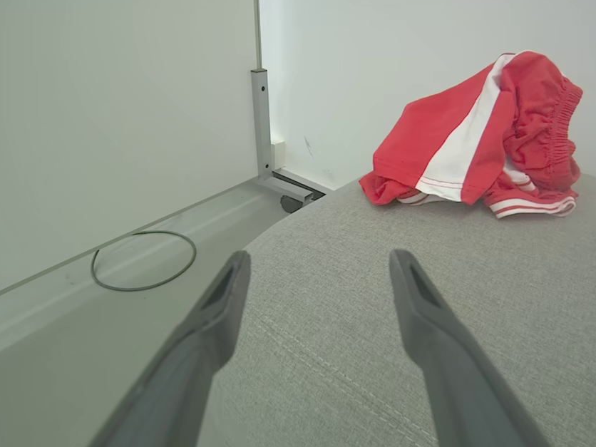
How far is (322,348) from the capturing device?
0.815 ft

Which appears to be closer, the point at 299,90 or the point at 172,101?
the point at 172,101

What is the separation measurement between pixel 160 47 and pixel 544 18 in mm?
719

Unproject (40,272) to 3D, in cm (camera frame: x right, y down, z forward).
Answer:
(-50.4, 9.7, 68.6)

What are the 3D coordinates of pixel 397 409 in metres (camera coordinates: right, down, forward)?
(0.063, 0.117, 0.206)

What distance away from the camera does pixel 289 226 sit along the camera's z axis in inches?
14.47

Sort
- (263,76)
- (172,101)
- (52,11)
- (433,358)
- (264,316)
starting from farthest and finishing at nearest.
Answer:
(263,76) → (172,101) → (52,11) → (264,316) → (433,358)

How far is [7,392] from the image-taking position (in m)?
0.544

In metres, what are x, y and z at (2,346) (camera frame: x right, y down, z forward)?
(-0.547, 0.226, 0.629)

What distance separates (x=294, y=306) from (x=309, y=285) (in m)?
0.023

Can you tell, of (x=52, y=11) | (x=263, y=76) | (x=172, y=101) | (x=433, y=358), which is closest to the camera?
(x=433, y=358)

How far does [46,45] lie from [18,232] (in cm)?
32.4

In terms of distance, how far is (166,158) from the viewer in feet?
2.652

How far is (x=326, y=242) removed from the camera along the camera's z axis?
1.105ft

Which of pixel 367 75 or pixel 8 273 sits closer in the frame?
pixel 8 273

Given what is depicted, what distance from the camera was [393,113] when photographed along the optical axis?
0.838 metres

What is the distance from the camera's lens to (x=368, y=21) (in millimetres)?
808

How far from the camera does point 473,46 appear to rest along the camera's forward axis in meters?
0.684

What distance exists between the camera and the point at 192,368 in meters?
0.071

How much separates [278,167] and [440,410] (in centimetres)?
107.1

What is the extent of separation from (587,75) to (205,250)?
87.0 cm
